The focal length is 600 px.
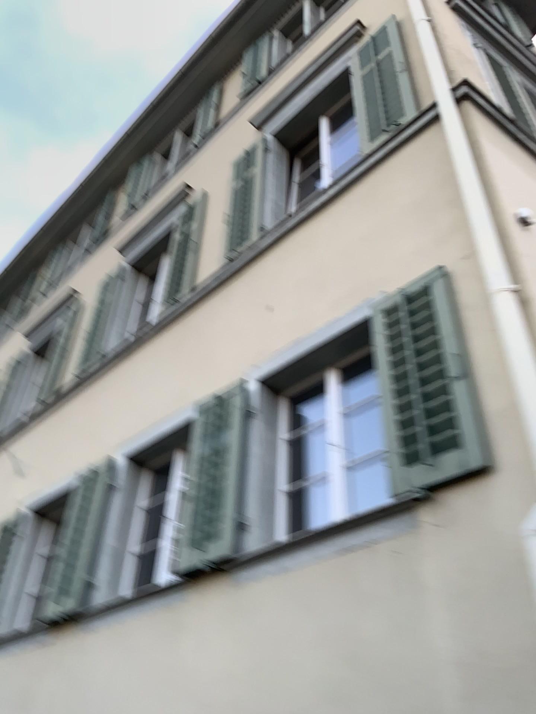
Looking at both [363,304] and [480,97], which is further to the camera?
[480,97]

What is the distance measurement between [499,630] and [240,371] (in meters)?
2.56

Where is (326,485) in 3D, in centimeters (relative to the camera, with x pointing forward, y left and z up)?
(338, -34, -77)

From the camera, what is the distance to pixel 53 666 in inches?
164

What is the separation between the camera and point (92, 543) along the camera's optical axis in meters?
4.50

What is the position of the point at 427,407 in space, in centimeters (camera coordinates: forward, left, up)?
(272, -73, -26)

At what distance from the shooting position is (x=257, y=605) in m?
3.02

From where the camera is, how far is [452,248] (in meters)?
3.19

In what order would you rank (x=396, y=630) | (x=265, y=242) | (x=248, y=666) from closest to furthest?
(x=396, y=630)
(x=248, y=666)
(x=265, y=242)

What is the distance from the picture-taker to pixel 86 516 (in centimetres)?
468

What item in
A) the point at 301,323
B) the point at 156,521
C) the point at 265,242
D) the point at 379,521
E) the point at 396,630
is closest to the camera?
the point at 396,630

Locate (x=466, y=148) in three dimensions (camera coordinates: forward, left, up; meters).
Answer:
(3.49, -1.17, 1.18)

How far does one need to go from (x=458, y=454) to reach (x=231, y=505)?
147 centimetres

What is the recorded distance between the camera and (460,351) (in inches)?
110

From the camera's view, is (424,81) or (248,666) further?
(424,81)

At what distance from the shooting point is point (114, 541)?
176 inches

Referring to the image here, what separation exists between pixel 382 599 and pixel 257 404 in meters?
1.60

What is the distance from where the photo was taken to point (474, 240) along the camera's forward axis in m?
2.96

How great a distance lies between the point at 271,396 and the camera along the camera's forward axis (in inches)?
156

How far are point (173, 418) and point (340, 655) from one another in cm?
249

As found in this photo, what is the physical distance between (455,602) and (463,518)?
32 cm

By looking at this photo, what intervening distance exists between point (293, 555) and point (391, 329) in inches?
50.5

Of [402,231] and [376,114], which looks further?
[376,114]
